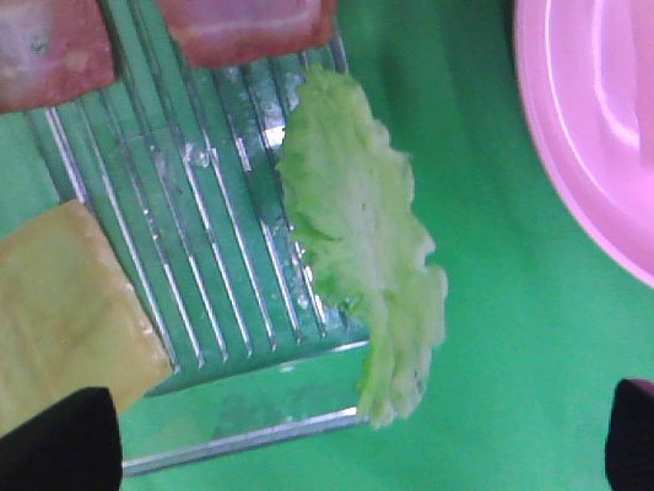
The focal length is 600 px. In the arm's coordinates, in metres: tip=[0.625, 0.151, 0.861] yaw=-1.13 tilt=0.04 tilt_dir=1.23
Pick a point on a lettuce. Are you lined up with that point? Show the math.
Lettuce: pixel (385, 291)
Going straight down, the gripper lands at: (368, 238)
Gap right in the picture ≈ 0.006 m
Gap up in the picture ≈ 0.010 m (as if seen from straight overhead; perspective puts the point's pixel below the landing spot)
Picture right, in the arm's axes = (cos(yaw), sin(yaw)) = (cos(-1.13), sin(-1.13)) = (0.427, -0.904)
Picture up, in the arm's axes = (-sin(yaw), cos(yaw)) = (0.904, 0.427)
Move = gap right × picture right + gap up × picture up = 0.006 × (0.427, -0.904) + 0.010 × (0.904, 0.427) = (0.012, -0.001) m
Goal = tip + move = (0.625, 0.151) + (0.012, -0.001) = (0.637, 0.150) m
Length of the move = √(0.012² + (-0.001)²) = 0.012 m
Lined up (within 0.02 m)? 0.012 < 0.02, so yes
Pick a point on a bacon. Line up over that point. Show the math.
Bacon: pixel (220, 33)
Going straight down, the gripper lands at: (368, 238)
Gap right in the picture ≈ -0.055 m
Gap up in the picture ≈ 0.077 m
Picture right, in the arm's axes = (cos(yaw), sin(yaw)) = (cos(-1.13), sin(-1.13)) = (0.427, -0.904)
Picture up, in the arm's axes = (-sin(yaw), cos(yaw)) = (0.904, 0.427)
Move = gap right × picture right + gap up × picture up = -0.055 × (0.427, -0.904) + 0.077 × (0.904, 0.427) = (0.046, 0.083) m
Goal = tip + move = (0.625, 0.151) + (0.046, 0.083) = (0.671, 0.234) m
Length of the move = √(0.046² + 0.083²) = 0.095 m
Lined up already (within 0.02 m)? 0.095 ≥ 0.02, so no
